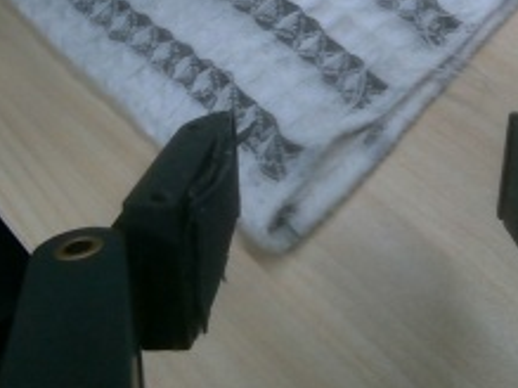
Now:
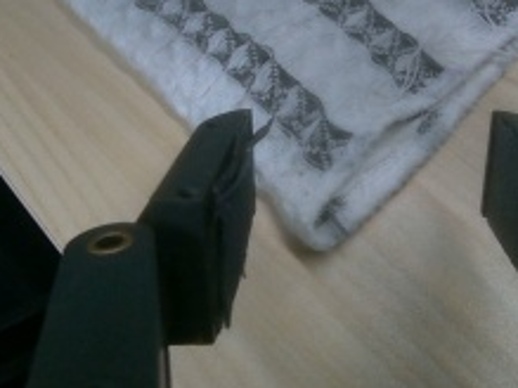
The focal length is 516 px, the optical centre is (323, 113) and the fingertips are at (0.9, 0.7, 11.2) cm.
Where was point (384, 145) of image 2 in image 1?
[333, 156]
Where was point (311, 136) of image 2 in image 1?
[266, 149]
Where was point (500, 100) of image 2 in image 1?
[441, 113]
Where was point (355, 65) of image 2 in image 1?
[308, 85]
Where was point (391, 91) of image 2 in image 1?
[340, 107]
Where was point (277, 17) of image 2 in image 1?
[237, 44]
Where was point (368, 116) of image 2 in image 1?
[319, 131]
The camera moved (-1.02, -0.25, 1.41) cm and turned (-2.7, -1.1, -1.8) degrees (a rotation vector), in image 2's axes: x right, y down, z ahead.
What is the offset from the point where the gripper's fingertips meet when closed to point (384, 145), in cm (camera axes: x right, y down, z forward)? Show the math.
In image 1: (333, 156)
Lens distortion: small
Corrected for the turn = (333, 156) rotated by (2.7, 1.1, 1.8) degrees = (342, 132)
Disparity in x = 342 - 384 = -42 px
Pixels from centre = 342 - 323 = 19 px
Depth = (focal length · move right - pixels from centre · move ahead) / disparity = (516 · (-1.02) - 19 · 1.41) / (-42) = (-526.32 - 26.79) / (-42) = -553.11 / (-42) = 13.2 cm
Right of the camera = (x - centre x) · depth / focal length = (384 - 323) · 13.2 / 516 = 1.6 cm
Down from the camera = (y - centre y) · depth / focal length = (145 - 113) · 13.2 / 516 = 0.8 cm
From the fingertips = (right, down, depth) - fingertips = (1.6, 0.8, 13.2) - (0.9, 0.7, 11.2) = (0.7, 0.1, 2.0) cm
Is that point where the fingertips would close? no
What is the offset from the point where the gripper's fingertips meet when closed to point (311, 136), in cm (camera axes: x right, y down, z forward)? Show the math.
In image 1: (266, 149)
Lens distortion: small
Corrected for the turn = (266, 149) rotated by (2.7, 1.1, 1.8) degrees = (275, 123)
Disparity in x = 275 - 311 = -36 px
Pixels from centre = 275 - 323 = -48 px
Depth = (focal length · move right - pixels from centre · move ahead) / disparity = (516 · (-1.02) - (-48) · 1.41) / (-36) = (-526.32 - (-67.68)) / (-36) = -458.64 / (-36) = 12.7 cm
Right of the camera = (x - centre x) · depth / focal length = (311 - 323) · 12.7 / 516 = -0.3 cm
Down from the camera = (y - centre y) · depth / focal length = (136 - 113) · 12.7 / 516 = 0.6 cm
From the fingertips = (right, down, depth) - fingertips = (-0.3, 0.6, 12.7) - (0.9, 0.7, 11.2) = (-1.2, -0.1, 1.5) cm
Is that point where the fingertips would close? maybe
